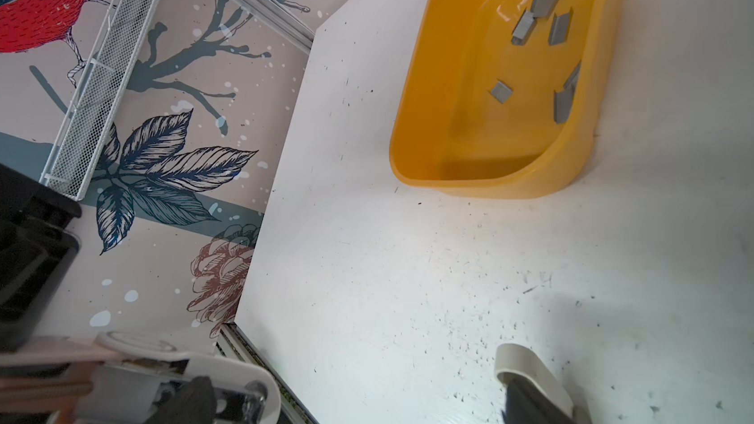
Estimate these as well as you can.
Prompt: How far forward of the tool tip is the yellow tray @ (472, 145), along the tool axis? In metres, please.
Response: 0.237 m along the approach axis.

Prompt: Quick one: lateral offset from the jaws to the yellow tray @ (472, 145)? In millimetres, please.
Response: 117 mm to the right.

